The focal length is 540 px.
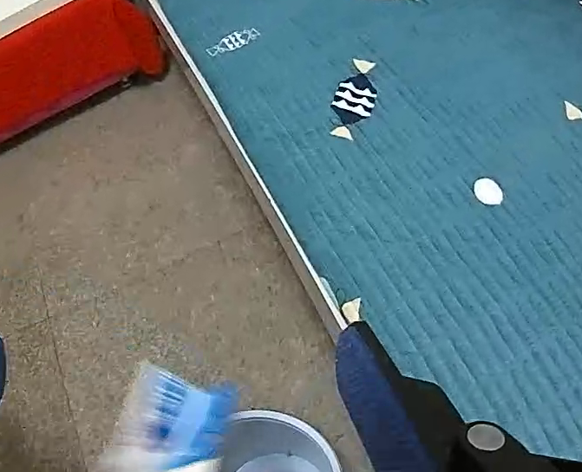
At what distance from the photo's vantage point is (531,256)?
605mm

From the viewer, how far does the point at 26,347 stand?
3.600 feet

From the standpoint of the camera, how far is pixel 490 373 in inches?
21.36

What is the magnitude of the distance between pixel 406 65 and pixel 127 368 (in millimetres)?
789

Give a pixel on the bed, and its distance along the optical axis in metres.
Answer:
(473,178), 0.674 metres

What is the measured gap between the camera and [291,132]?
75.9 cm

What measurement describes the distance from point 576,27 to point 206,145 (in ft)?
3.02

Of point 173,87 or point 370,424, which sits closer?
point 370,424

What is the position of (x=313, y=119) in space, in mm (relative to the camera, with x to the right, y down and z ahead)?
(35, -167, 765)

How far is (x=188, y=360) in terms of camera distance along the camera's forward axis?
1.05m

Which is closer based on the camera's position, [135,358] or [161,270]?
[135,358]

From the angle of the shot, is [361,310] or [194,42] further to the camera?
[194,42]

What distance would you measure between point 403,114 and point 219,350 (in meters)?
0.59

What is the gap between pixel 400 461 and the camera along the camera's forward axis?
3.40 inches

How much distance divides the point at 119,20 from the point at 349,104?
0.80m

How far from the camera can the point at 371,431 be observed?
0.10m

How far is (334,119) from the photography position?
75.9cm

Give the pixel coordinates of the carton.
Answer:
(169, 429)

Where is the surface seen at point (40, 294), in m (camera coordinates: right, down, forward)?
(-0.587, 0.149, 1.166)
